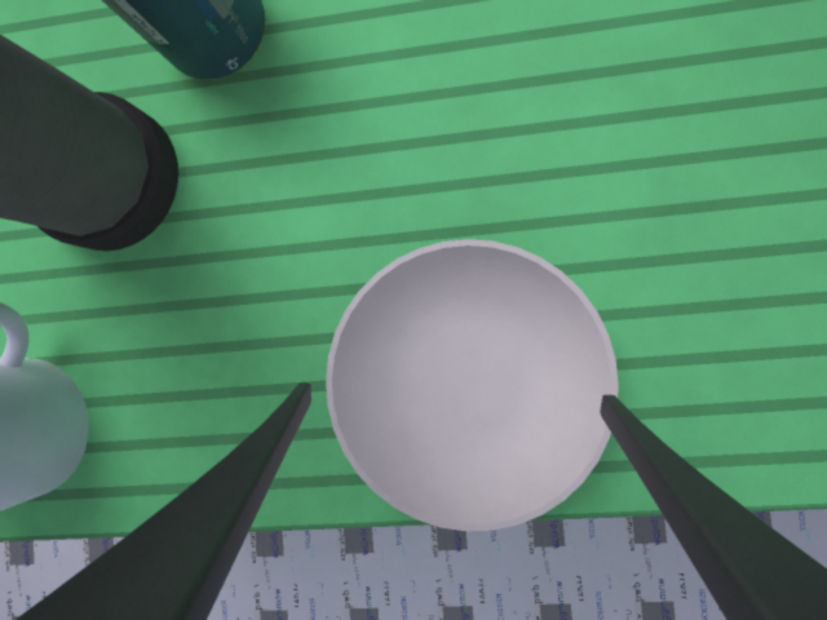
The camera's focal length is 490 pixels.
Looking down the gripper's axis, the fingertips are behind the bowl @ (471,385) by 8.8 cm.
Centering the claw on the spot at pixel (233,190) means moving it 12.6 cm left and 5.7 cm up.
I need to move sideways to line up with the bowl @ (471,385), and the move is 1.3 cm right.
